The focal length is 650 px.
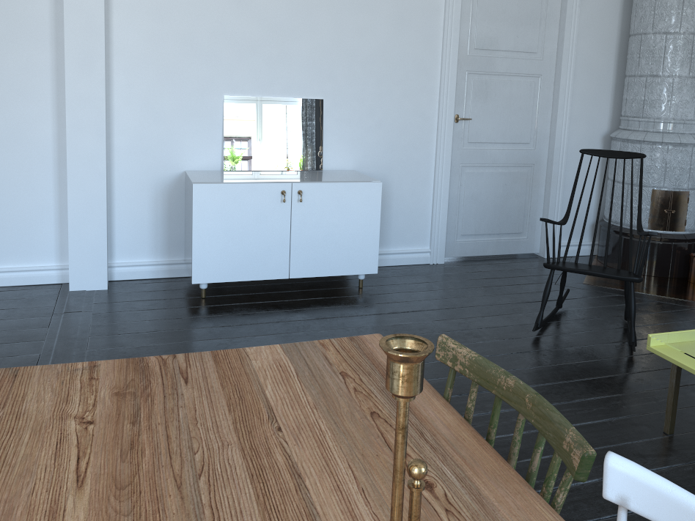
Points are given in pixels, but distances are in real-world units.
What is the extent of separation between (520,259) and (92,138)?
3366 mm

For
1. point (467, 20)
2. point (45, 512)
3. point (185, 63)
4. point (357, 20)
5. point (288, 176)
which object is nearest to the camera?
point (45, 512)

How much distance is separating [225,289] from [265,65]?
5.00ft

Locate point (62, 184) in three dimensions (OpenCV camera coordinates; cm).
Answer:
(-181, -48, 406)

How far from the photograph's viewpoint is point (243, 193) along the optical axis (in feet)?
12.7

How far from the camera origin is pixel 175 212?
4.33m

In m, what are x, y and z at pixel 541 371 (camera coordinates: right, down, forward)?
(0.94, 0.54, 3.25)

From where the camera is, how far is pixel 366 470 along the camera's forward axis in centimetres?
112

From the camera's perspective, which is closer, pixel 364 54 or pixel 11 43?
pixel 11 43

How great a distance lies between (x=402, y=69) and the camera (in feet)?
15.0

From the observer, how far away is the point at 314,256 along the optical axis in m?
4.14

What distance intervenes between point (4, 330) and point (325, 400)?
2728 mm

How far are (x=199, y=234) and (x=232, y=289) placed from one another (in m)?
0.54

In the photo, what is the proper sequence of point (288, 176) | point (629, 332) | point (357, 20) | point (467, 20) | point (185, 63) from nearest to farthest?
point (629, 332), point (185, 63), point (357, 20), point (467, 20), point (288, 176)

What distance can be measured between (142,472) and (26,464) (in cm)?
19

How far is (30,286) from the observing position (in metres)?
4.12

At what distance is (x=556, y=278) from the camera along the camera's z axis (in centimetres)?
482

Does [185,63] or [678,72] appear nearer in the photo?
[185,63]

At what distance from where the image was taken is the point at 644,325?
155 inches

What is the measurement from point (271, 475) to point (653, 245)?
4.55 m

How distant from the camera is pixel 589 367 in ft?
10.9

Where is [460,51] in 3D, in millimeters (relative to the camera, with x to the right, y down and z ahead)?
(853, -1574, 4735)

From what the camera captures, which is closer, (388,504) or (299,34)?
(388,504)
